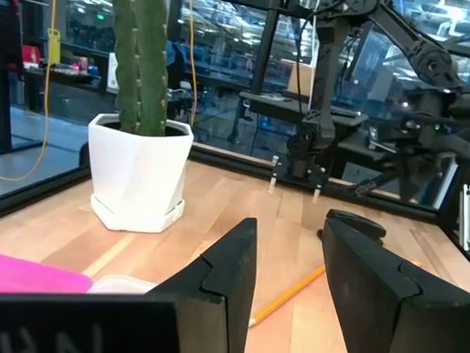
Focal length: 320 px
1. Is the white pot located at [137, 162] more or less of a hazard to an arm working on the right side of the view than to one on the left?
less
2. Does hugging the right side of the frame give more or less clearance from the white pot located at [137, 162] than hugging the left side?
more
